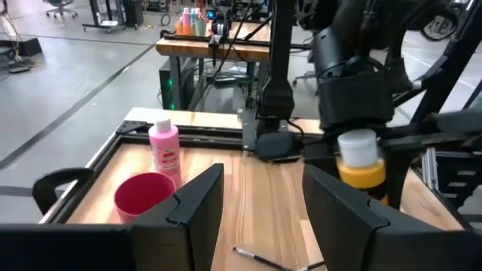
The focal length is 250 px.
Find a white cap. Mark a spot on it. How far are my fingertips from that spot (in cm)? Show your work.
Where the fingertips would meet: pixel (265, 180), depth ≈ 11.0 cm
White cap: pixel (357, 141), depth ≈ 18.7 cm
Ahead = object depth − fingertip depth = 18.7 − 11.0 = 7.7 cm
Right of the fingertips ≈ 7.8 cm
Down from the fingertips ≈ -1.6 cm
Straight-line distance = √(ahead² + right² + down²) = √(7.7² + 7.8² + (-1.6)²) = 11.1 cm
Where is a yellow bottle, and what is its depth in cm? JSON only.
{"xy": [360, 164], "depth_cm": 19.0}
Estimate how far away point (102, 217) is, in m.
0.426
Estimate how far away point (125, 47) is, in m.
4.180
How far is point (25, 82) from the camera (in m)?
2.782
